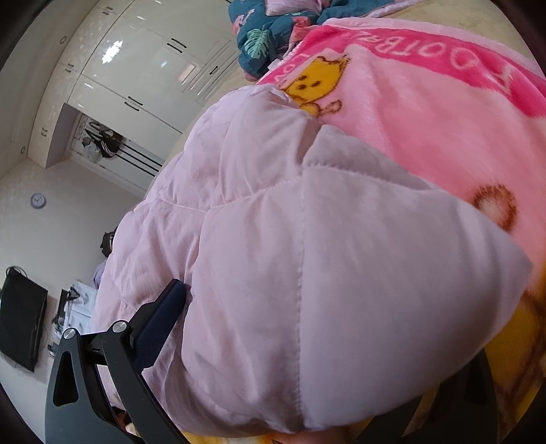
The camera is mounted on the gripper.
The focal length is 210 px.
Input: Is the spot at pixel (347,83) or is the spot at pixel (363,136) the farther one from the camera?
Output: spot at pixel (347,83)
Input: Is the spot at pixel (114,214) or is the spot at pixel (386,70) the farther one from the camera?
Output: spot at pixel (114,214)
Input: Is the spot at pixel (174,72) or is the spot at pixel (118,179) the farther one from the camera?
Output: spot at pixel (118,179)
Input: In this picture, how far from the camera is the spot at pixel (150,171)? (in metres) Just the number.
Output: 2.77
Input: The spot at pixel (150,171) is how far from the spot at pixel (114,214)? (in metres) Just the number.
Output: 0.88
